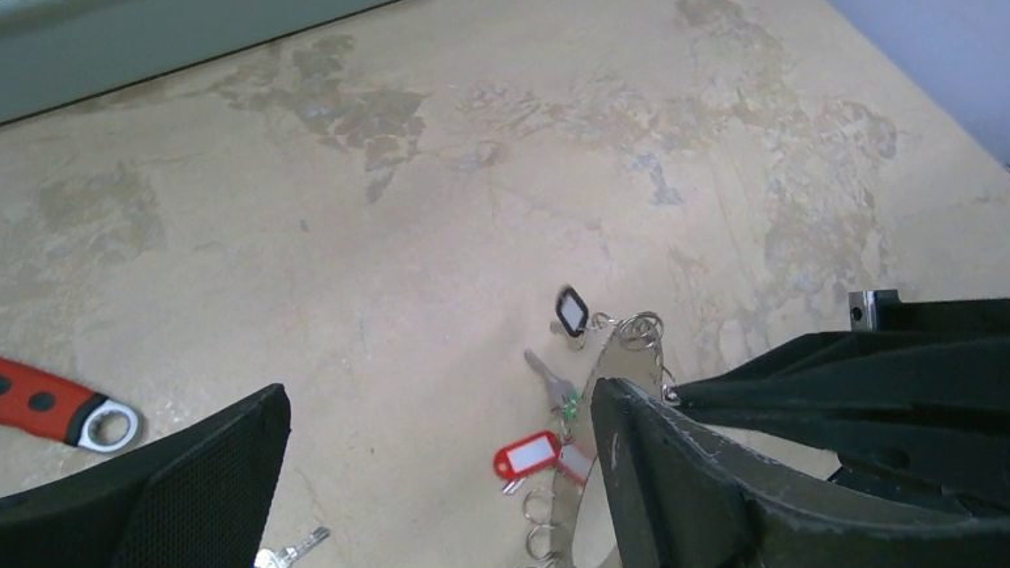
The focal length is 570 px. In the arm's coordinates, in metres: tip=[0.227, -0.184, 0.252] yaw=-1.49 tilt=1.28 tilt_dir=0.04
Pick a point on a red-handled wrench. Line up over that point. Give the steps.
Red-handled wrench: pixel (28, 400)
Where the gripper would land: (414, 488)
Gap right in the picture ~ -0.233 m
Gap up in the picture ~ 0.043 m
Picture right, in the arm's axes = (cos(yaw), sin(yaw)) = (cos(-1.49), sin(-1.49)) = (0.081, -0.997)
Picture up, in the arm's axes = (-sin(yaw), cos(yaw)) = (0.997, 0.081)
Move = gap right * picture right + gap up * picture up = -0.233 * (0.081, -0.997) + 0.043 * (0.997, 0.081) = (0.024, 0.236) m
Goal = tip + move = (0.227, -0.184) + (0.024, 0.236) = (0.251, 0.052) m
Distance to move = sqrt(0.024**2 + 0.236**2) = 0.237 m
Already lined up (within 0.02 m)? 0.237 >= 0.02, so no
